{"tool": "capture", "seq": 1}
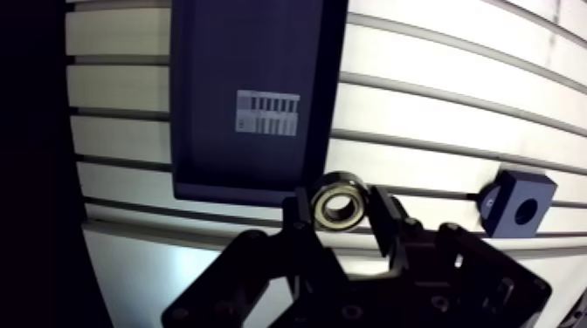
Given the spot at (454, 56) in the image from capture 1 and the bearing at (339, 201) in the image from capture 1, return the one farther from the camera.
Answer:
the spot at (454, 56) in the image from capture 1
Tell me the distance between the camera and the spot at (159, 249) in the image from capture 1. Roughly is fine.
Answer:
33 centimeters
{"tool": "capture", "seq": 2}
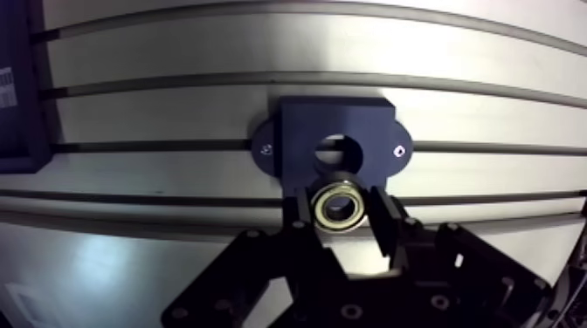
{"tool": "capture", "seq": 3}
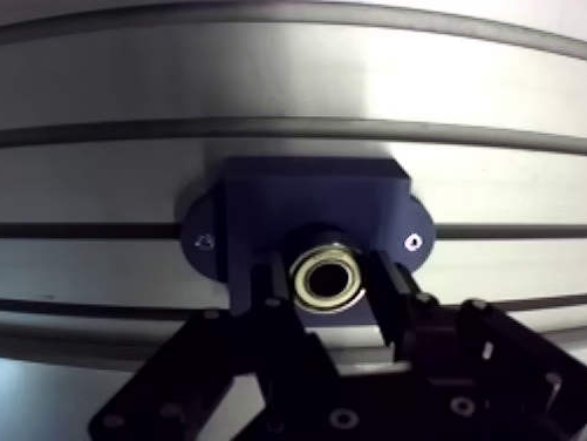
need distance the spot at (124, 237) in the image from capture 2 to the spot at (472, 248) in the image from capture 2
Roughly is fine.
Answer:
27 centimeters
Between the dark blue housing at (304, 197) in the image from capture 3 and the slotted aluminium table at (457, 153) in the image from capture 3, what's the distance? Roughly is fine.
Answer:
8 centimeters
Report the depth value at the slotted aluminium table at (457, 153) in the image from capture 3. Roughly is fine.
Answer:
20 centimeters
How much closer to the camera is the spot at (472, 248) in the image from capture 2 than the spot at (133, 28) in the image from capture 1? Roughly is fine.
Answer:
13 centimeters
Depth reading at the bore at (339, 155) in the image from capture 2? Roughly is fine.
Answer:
25 centimeters
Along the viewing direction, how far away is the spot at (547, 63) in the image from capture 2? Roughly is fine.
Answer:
21 centimeters
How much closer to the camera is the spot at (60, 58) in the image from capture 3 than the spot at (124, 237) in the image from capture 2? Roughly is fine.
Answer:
11 centimeters
